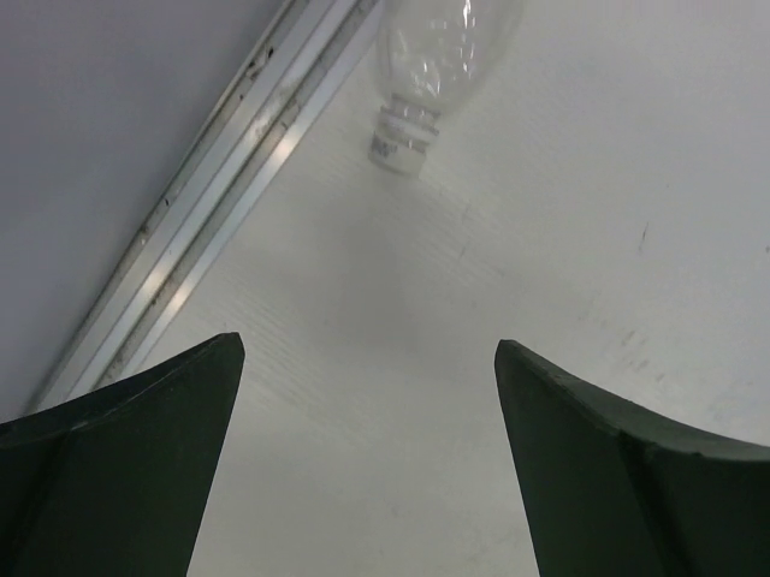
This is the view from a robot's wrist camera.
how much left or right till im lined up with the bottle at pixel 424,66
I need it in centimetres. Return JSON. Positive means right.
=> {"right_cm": 2.5}
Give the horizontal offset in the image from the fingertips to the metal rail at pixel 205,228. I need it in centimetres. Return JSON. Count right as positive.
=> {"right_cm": -9.7}
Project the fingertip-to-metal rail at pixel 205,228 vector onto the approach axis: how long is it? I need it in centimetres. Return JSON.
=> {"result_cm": 11.4}
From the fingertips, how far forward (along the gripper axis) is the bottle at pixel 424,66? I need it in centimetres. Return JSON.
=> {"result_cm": 17.4}
